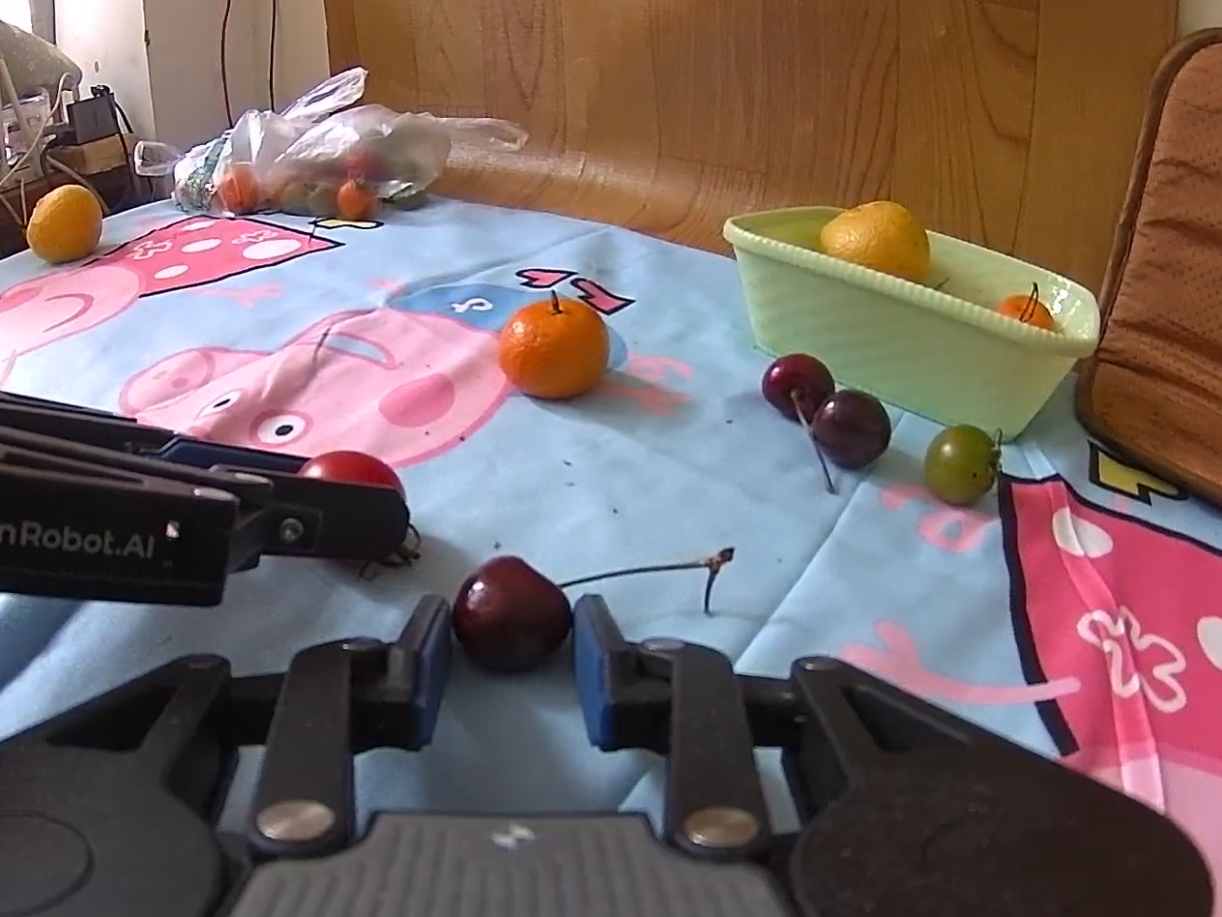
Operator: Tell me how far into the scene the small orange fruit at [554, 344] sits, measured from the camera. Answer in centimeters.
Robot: 25.6 centimeters
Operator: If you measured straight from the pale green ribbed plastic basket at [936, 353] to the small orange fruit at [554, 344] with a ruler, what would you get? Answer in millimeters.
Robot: 148 millimeters
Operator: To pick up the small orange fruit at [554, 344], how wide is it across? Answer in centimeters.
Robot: 4.2 centimeters
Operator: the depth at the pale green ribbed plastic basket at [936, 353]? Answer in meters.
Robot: 0.240 meters
